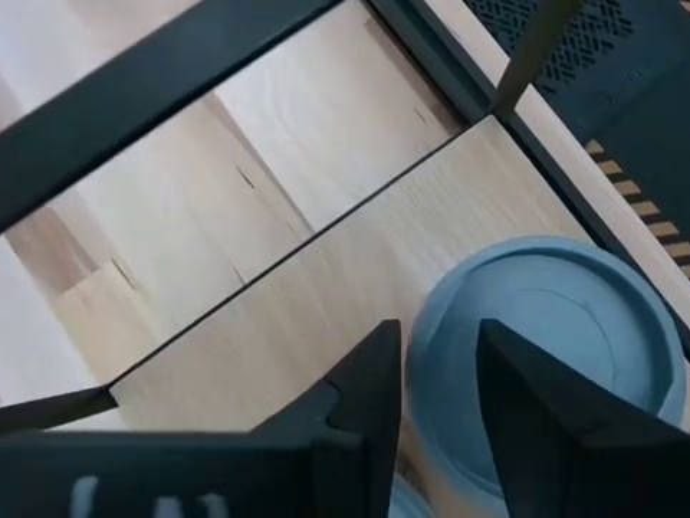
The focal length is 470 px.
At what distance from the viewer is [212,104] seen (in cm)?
25.5

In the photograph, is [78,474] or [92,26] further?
[92,26]

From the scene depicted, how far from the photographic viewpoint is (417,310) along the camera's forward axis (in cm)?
18.2

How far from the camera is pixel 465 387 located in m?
0.108

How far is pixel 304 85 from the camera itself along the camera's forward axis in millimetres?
250

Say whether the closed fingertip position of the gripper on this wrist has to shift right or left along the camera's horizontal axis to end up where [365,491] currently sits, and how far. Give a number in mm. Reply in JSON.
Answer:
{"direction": "left", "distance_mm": 20}

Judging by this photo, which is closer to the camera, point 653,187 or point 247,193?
point 247,193

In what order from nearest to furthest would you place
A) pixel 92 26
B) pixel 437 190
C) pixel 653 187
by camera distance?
pixel 437 190 → pixel 92 26 → pixel 653 187

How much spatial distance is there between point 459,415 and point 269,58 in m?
0.217

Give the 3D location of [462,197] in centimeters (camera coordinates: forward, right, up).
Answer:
(18.6, 4.8, 2.5)

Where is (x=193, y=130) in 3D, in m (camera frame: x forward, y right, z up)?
(0.254, -0.078, 0.067)

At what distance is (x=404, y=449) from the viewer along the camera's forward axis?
0.171 meters

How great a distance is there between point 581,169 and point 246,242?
16.6 centimetres

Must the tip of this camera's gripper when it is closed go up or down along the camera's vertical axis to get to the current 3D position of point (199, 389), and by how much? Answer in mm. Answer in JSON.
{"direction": "down", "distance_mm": 31}

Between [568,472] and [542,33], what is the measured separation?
0.431 ft

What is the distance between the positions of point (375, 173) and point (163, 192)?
110 millimetres

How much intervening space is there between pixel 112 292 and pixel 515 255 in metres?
0.207

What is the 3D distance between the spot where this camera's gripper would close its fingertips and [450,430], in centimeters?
2.1

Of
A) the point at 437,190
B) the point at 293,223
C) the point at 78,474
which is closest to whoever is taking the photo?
the point at 78,474

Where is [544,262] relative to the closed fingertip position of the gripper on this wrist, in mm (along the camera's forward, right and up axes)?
(7, 28, 19)

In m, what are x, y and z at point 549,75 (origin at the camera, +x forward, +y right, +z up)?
(0.517, 0.237, 0.212)

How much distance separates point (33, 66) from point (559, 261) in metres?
0.289

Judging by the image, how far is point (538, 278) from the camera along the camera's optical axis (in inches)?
4.45

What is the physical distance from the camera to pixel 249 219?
9.57 inches

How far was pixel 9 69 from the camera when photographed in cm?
27.1

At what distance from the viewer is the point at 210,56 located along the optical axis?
6.4cm

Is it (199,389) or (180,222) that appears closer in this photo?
(199,389)
